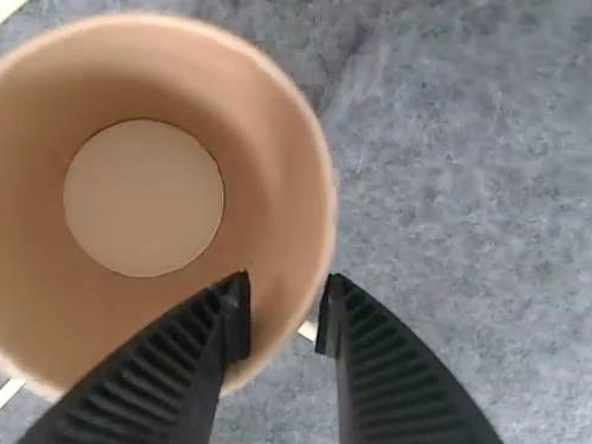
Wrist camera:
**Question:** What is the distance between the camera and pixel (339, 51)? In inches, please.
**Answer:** 7.0 inches

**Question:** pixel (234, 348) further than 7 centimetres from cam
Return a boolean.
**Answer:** True

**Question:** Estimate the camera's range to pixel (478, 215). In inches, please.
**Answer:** 8.0 inches

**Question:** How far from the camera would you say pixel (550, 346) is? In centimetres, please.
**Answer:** 22.5 centimetres

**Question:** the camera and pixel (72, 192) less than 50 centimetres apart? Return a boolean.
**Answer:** True

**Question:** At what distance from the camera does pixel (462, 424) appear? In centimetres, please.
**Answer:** 8.7 centimetres

